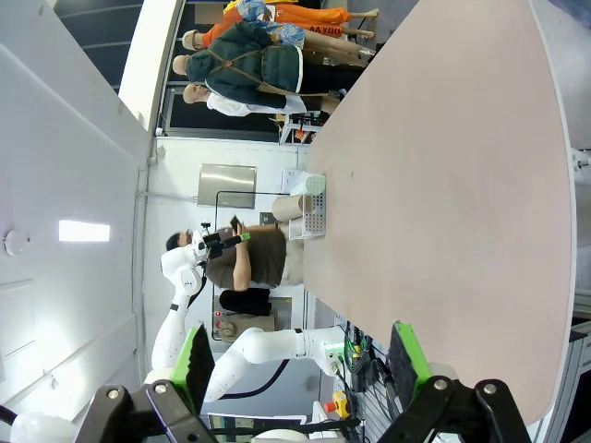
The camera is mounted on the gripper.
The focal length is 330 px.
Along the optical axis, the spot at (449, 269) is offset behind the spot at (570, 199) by 18 centimetres.
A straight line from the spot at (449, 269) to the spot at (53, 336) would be 268 centimetres long.
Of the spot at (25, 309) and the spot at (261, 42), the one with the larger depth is the spot at (261, 42).
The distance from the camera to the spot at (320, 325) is 425 centimetres.
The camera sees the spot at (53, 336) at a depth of 199 centimetres.
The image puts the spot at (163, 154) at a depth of 438 centimetres.
